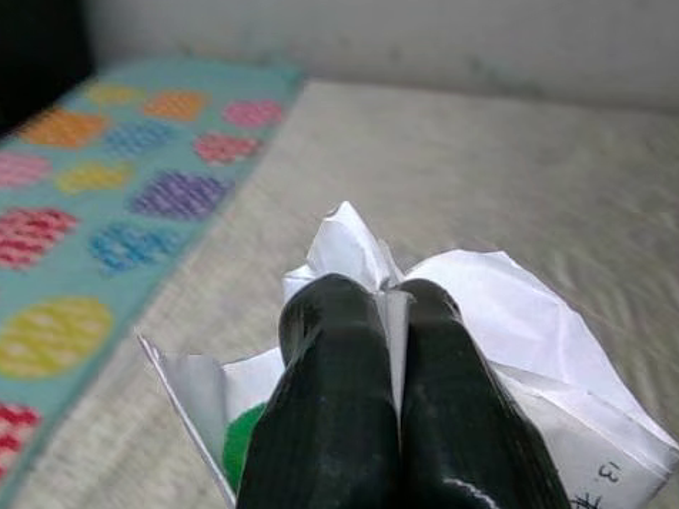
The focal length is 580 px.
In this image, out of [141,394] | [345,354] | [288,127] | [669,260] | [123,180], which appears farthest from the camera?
[288,127]

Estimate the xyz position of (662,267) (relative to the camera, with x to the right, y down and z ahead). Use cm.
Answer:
(43.7, 1.8, 79.5)

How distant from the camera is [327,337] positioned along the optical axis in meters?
0.074

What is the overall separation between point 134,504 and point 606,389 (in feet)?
1.593

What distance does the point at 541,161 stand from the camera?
104.2 cm

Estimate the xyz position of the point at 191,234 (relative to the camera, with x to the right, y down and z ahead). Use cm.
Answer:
(-21.2, -2.8, 83.2)

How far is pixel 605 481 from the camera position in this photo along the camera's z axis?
3.73 inches

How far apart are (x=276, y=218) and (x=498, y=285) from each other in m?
0.763

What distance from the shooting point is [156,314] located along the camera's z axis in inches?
27.36

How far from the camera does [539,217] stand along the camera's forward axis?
890 millimetres

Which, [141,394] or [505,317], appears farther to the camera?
[141,394]

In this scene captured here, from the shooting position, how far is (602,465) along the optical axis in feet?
0.311

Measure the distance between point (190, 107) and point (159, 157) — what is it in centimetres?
21.7

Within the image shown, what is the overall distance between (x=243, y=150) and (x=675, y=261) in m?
0.705

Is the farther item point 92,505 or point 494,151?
point 494,151

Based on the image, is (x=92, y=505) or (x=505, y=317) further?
(x=92, y=505)

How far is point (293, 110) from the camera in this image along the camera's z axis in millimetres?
1210

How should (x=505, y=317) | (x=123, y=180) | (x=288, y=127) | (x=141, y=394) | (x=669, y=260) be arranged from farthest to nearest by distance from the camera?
(x=288, y=127)
(x=123, y=180)
(x=669, y=260)
(x=141, y=394)
(x=505, y=317)

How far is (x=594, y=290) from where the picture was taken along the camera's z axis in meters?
0.749

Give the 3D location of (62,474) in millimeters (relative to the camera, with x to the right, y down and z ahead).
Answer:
(-252, 200, 515)

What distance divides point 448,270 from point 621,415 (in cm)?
4.4

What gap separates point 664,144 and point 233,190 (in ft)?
2.644

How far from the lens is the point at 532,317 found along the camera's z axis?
0.117 meters
